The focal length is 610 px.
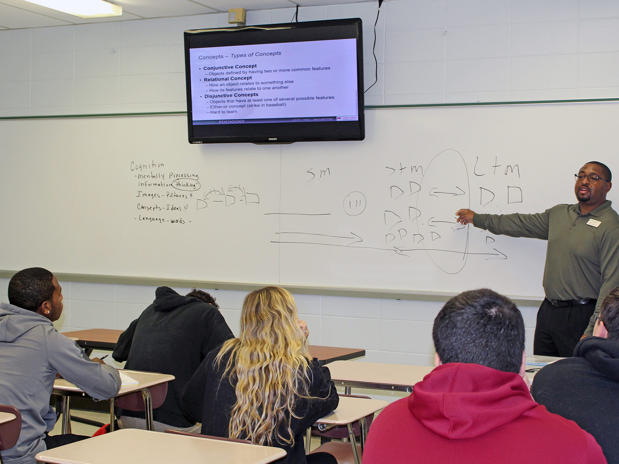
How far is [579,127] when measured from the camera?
3.73m

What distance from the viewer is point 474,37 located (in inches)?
155

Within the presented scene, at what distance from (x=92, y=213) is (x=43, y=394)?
2.74 meters

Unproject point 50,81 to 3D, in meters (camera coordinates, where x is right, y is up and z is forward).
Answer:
(-2.09, 1.22, 4.97)

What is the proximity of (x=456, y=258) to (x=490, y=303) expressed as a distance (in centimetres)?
275

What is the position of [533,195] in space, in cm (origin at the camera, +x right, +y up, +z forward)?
(140, 23, 382)

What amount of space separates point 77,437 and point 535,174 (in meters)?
2.95

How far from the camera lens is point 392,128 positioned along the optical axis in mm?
4116

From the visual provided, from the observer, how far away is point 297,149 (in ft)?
14.2

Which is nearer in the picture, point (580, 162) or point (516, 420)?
point (516, 420)

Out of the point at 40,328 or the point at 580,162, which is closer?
the point at 40,328

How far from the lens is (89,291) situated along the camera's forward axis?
4877 mm

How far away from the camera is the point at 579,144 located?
3.73 metres

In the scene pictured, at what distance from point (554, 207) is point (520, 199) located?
10.7 inches

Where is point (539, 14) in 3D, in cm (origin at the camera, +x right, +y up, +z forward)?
(143, 135, 380)

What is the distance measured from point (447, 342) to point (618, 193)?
112 inches

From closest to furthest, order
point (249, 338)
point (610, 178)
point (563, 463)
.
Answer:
point (563, 463) < point (249, 338) < point (610, 178)

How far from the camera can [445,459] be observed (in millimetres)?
1106

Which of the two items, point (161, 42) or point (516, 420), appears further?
point (161, 42)

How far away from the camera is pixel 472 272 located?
3.96 m

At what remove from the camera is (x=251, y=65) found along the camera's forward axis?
4.26m

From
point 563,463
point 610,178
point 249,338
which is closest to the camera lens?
point 563,463

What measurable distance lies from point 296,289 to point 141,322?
5.19ft
